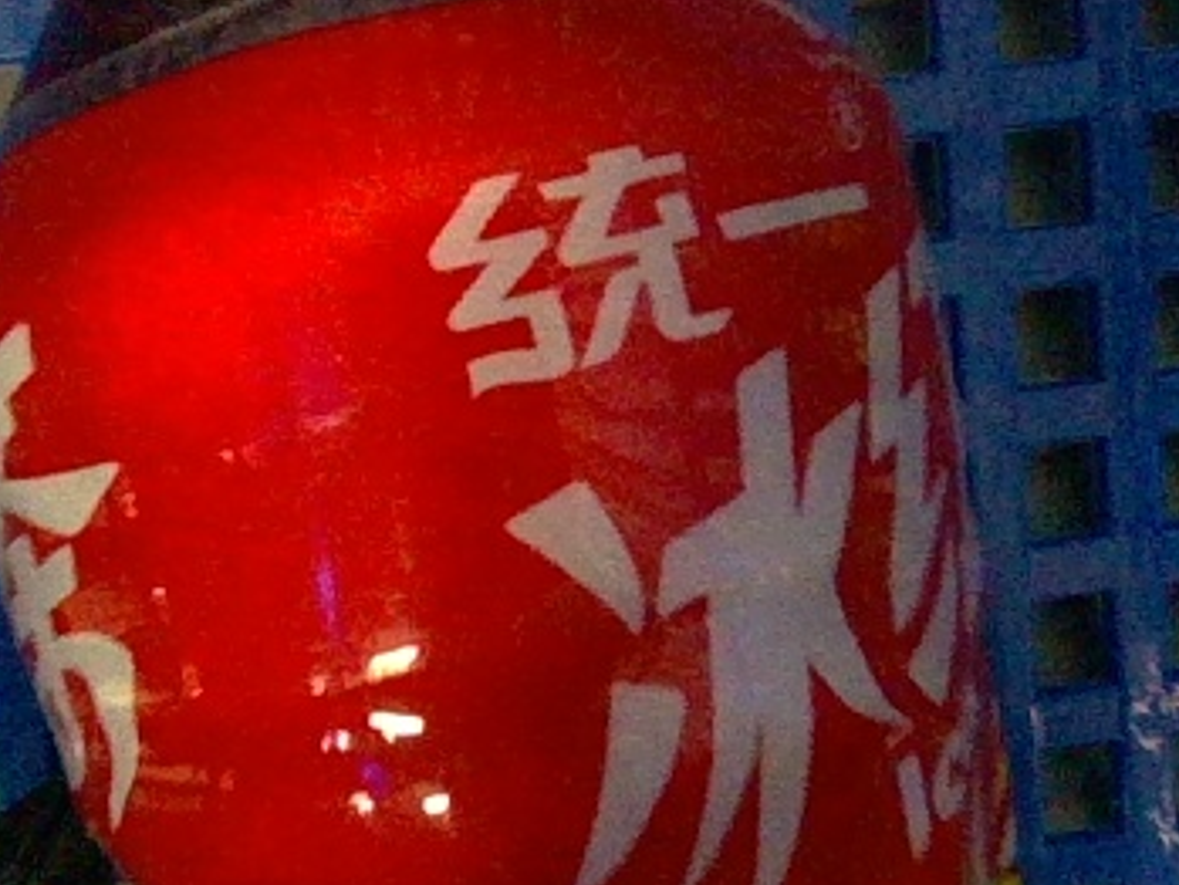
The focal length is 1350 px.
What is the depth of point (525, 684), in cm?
6.5
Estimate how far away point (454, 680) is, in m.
0.065
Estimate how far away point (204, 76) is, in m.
0.067
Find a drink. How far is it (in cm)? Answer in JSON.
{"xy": [481, 640], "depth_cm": 6.4}
